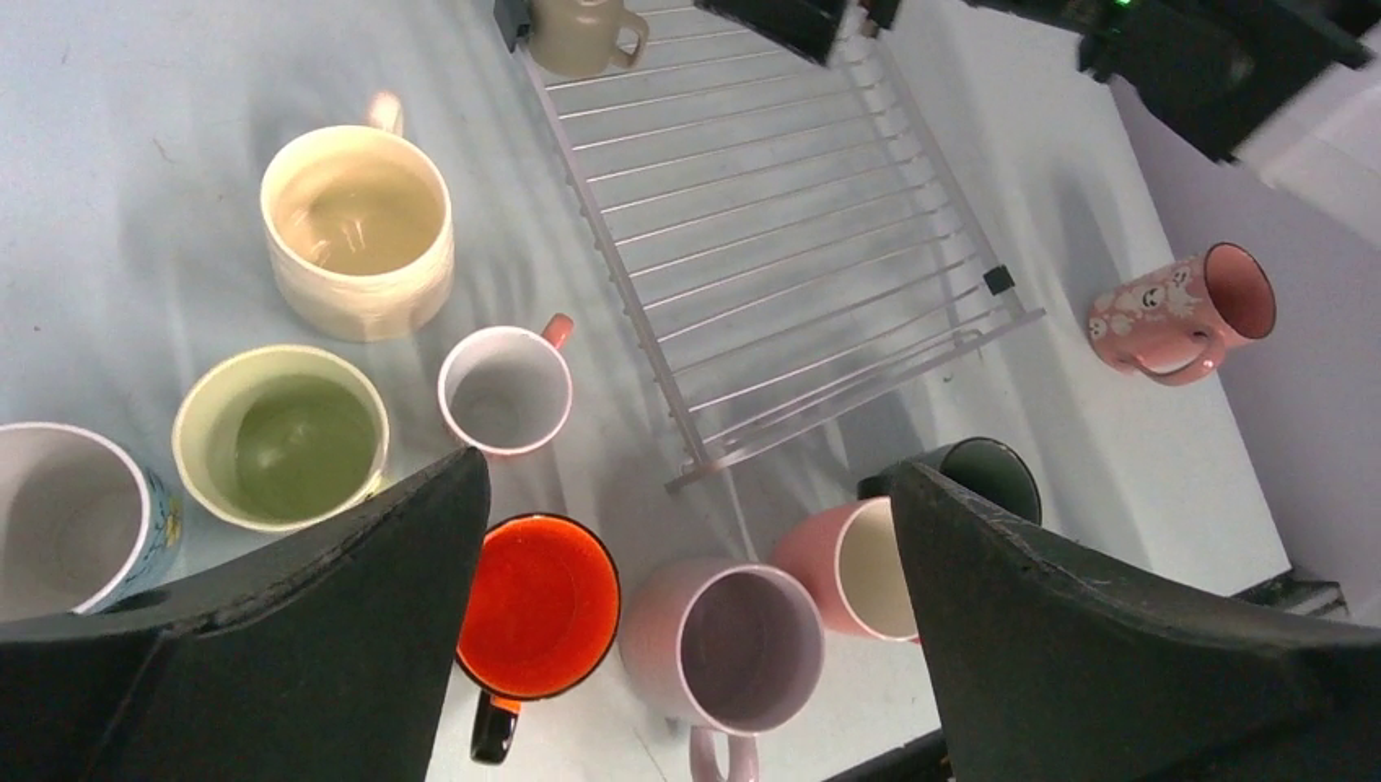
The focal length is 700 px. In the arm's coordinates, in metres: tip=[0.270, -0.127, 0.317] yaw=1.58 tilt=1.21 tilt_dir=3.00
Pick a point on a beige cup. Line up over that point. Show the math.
Beige cup: pixel (352, 191)
Spot straight below the gripper: (510, 561)
Offset right in the image ≈ -0.109 m
Offset up in the image ≈ 0.208 m
Image right, in the arm's axes = (cos(yaw), sin(yaw)) = (cos(1.58), sin(1.58)) = (-0.009, 1.000)
Image up, in the arm's axes = (-sin(yaw), cos(yaw)) = (-1.000, -0.009)
Move = offset right · image right + offset up · image up = -0.109 · (-0.009, 1.000) + 0.208 · (-1.000, -0.009) = (-0.207, -0.111) m
New position = tip + move = (0.270, -0.127) + (-0.207, -0.111) = (0.063, -0.238) m
Length of the move = √((-0.207)² + (-0.111)²) = 0.235 m
Lined up before moving (within 0.02 m)? 0.235 ≥ 0.02, so no
